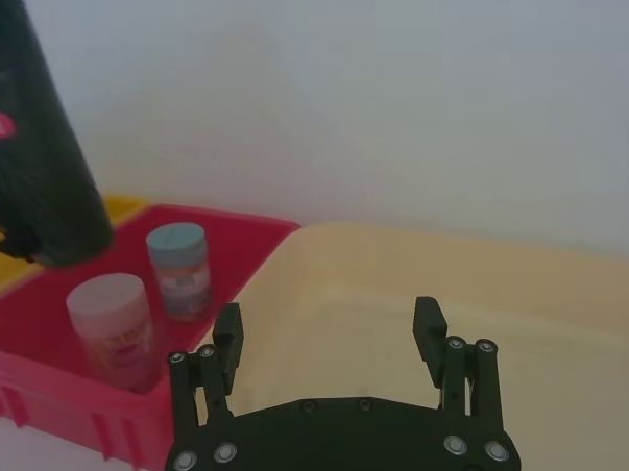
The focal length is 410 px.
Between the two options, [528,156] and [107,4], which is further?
[107,4]

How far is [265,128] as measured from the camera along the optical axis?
1.382ft

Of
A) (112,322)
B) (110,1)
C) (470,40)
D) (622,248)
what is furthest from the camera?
(110,1)

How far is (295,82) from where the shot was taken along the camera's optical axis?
1.275ft

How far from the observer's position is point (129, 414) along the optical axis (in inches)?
8.26

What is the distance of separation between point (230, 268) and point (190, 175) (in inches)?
4.79

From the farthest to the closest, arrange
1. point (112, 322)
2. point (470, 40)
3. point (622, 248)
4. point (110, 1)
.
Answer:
point (110, 1), point (622, 248), point (470, 40), point (112, 322)

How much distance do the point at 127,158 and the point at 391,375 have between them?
39.1cm

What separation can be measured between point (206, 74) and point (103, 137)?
169 mm

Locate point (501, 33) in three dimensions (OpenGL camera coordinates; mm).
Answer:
(142, 154, -310)

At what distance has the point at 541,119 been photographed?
329mm

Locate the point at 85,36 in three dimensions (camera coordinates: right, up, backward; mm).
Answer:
(-248, 215, -437)

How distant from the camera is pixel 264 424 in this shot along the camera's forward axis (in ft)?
0.36

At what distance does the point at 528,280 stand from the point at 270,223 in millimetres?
245

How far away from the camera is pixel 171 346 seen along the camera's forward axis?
1.158 feet

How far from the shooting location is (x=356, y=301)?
15.96 inches

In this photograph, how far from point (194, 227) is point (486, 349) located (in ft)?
0.93

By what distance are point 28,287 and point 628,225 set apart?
0.49 metres

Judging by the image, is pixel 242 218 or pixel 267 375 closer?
pixel 267 375

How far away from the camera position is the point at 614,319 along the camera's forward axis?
0.35 m

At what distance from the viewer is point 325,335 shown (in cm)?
36.6

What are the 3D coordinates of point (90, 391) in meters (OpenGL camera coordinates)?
(-0.122, -0.085, -0.219)
